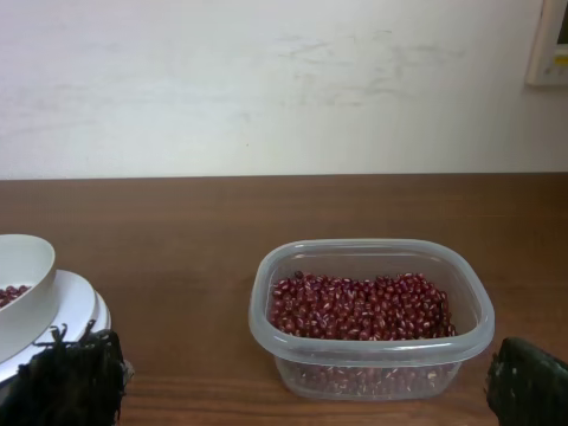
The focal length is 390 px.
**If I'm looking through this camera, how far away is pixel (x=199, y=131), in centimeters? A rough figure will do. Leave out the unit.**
61

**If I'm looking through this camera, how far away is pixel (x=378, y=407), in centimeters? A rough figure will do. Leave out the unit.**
26

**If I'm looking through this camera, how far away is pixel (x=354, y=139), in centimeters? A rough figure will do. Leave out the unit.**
60

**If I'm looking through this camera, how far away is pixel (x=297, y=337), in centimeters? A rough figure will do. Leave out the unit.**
23

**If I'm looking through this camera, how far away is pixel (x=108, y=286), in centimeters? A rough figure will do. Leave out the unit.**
41

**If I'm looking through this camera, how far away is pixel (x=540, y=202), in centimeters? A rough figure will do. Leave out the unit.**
51

